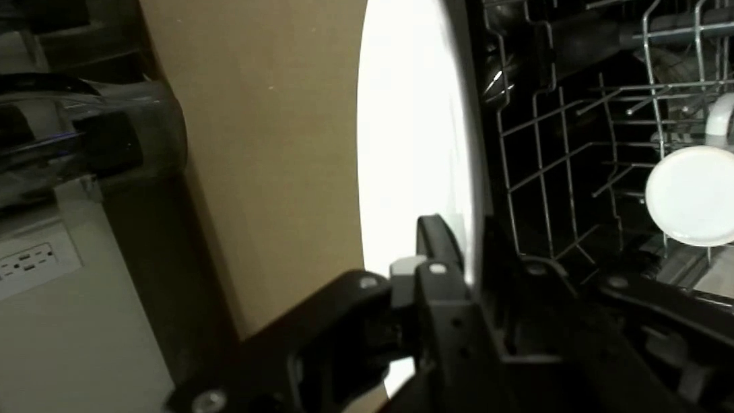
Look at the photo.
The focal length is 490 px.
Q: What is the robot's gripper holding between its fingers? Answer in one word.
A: Plate
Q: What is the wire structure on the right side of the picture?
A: A dishwasher rack
Q: Depth reading at the point located at x=262, y=129?
A: ~0.465 metres
Q: Determine the distance from the surface at x=57, y=281 to the point located at x=262, y=129.
A: ~0.482 metres
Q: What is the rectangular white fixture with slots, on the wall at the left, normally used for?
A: It is used to plug in electrical devices for power.
